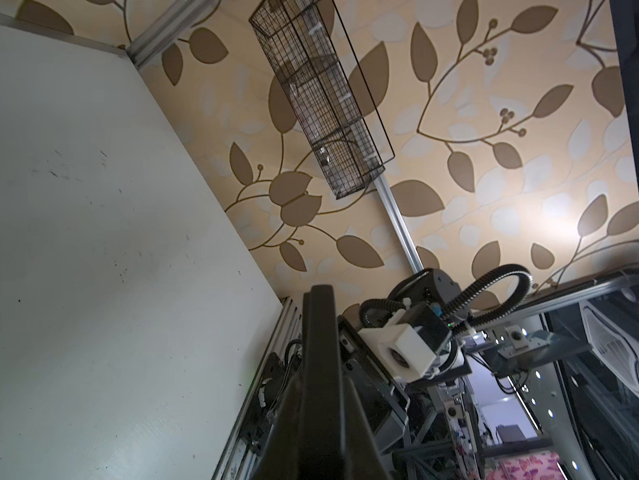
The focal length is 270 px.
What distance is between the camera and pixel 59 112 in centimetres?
43.3

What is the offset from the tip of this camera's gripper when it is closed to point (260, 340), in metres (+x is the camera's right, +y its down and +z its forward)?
(-0.145, 0.181, 0.568)

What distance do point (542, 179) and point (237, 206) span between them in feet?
2.64

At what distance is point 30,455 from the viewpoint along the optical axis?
274mm

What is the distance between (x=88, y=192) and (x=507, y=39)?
0.84 m

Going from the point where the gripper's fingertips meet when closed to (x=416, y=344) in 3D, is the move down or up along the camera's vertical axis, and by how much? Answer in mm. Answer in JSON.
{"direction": "down", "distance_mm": 21}

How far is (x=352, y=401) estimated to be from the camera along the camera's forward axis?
7.8 centimetres

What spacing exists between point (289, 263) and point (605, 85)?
84.4 cm

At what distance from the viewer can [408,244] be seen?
0.72 meters

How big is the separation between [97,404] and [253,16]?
658 mm

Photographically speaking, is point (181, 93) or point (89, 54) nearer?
point (89, 54)

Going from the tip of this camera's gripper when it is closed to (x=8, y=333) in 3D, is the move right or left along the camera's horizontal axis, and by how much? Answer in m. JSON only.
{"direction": "left", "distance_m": 0.340}

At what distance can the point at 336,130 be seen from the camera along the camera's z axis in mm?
575

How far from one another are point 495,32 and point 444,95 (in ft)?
0.46

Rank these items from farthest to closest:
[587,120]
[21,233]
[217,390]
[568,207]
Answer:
1. [568,207]
2. [587,120]
3. [217,390]
4. [21,233]

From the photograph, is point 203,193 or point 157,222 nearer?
point 157,222

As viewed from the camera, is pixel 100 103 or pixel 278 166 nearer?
pixel 100 103

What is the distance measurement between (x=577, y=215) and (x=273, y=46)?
0.82 m

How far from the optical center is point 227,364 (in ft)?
1.78

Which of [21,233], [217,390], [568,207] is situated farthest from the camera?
[568,207]

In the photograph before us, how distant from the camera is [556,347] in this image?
692mm

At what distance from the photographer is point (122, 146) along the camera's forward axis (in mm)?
515

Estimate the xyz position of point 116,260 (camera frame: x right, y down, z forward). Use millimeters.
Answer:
(-321, 31, 425)

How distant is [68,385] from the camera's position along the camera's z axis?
31.9 centimetres

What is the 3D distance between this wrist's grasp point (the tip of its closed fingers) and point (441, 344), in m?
0.14

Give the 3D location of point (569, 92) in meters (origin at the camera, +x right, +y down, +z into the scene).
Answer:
(0.546, -0.300, 0.577)

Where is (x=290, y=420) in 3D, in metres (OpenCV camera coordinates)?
(-0.008, 0.044, 0.070)
